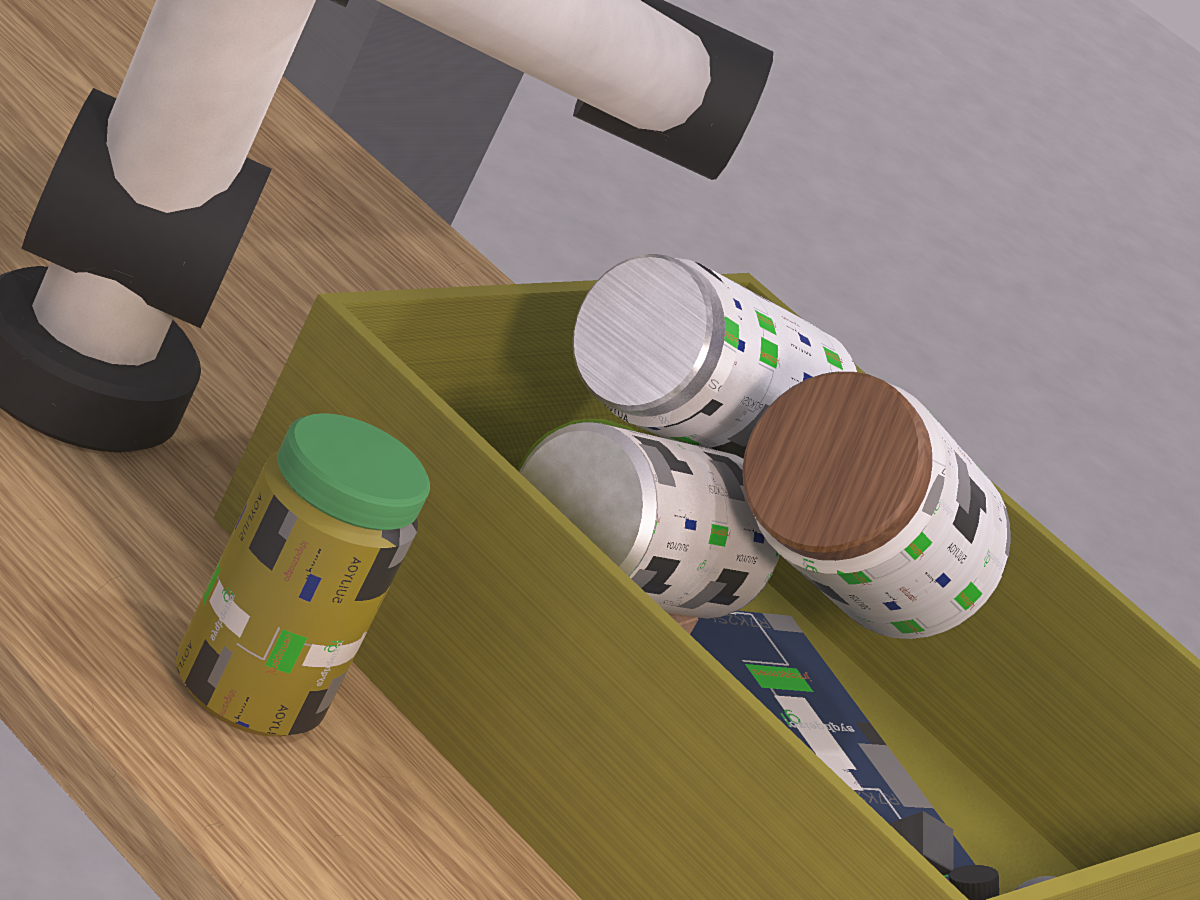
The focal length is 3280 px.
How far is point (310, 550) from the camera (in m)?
1.266
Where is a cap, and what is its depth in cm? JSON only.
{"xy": [976, 881], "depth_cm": 138.6}
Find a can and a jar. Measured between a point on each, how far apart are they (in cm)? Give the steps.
Can: at (659, 514), depth ≈ 134.6 cm
Jar: at (693, 351), depth ≈ 138.6 cm
Gap in the image plane ≈ 7.0 cm
Depth gap = 138.6 - 134.6 = 4.0 cm
Straight-line distance = sqrt(gap in the image plane^2 + depth gap^2) = sqrt(7.0^2 + 4.0^2) = 8.1 cm
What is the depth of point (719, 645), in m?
1.515
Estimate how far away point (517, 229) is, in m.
4.075
